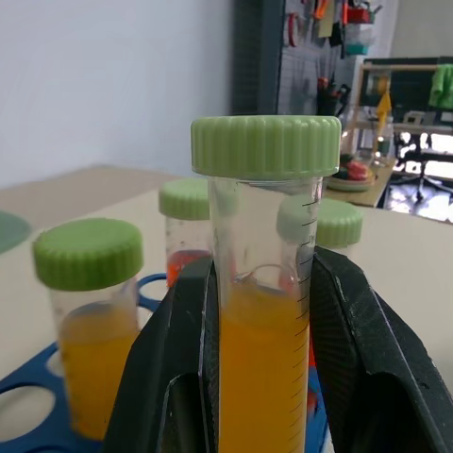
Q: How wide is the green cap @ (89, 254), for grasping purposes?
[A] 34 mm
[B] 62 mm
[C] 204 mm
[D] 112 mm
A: A
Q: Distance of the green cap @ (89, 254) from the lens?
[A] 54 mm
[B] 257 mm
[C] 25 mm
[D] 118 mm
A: D
